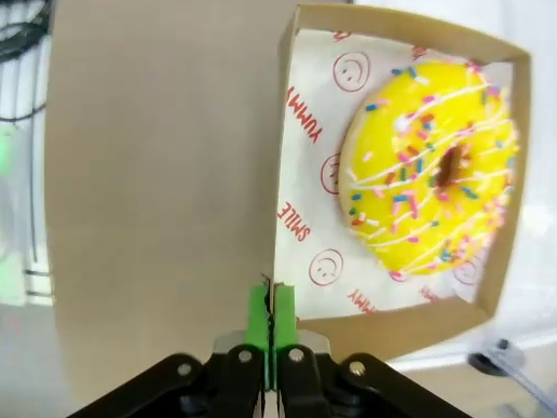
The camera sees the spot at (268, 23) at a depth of 0.288m.
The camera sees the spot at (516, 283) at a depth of 0.342m.
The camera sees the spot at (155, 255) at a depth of 0.310m.
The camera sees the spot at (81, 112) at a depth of 0.286m.
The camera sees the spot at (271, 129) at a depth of 0.302m.
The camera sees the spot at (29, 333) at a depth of 1.010m.
